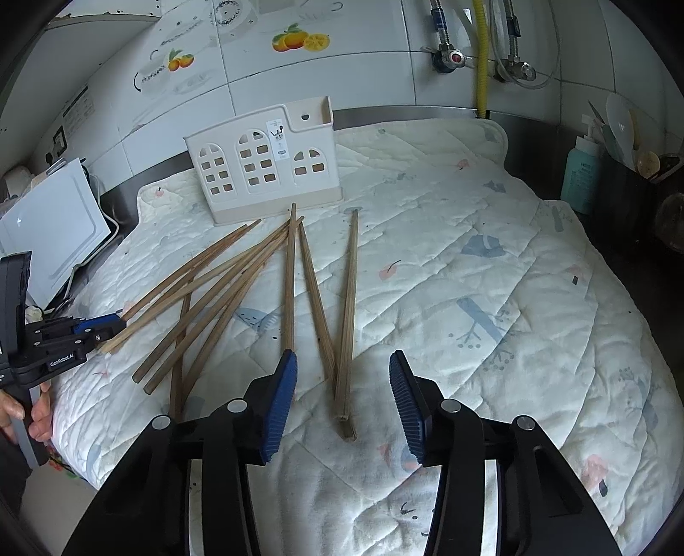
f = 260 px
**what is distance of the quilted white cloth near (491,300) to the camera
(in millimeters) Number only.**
170

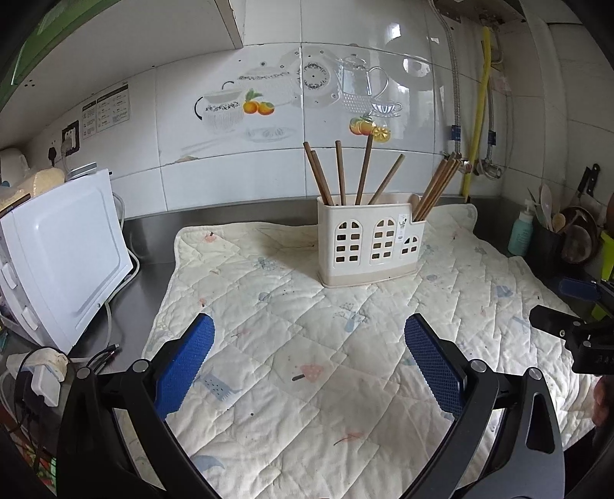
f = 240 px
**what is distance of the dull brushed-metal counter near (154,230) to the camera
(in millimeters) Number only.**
480

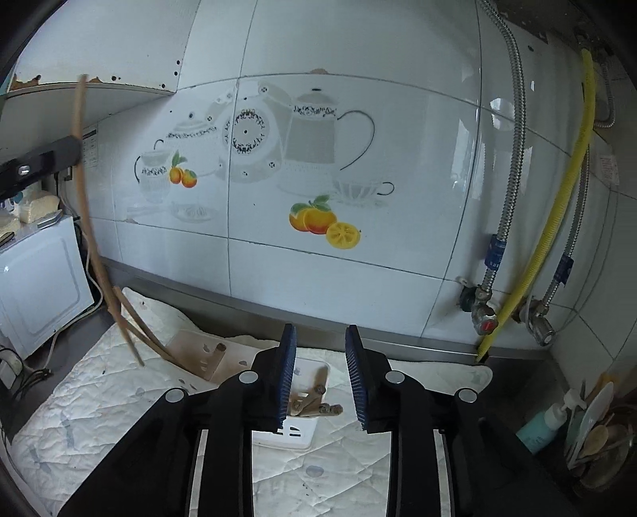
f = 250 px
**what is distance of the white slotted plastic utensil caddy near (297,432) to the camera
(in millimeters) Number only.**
252

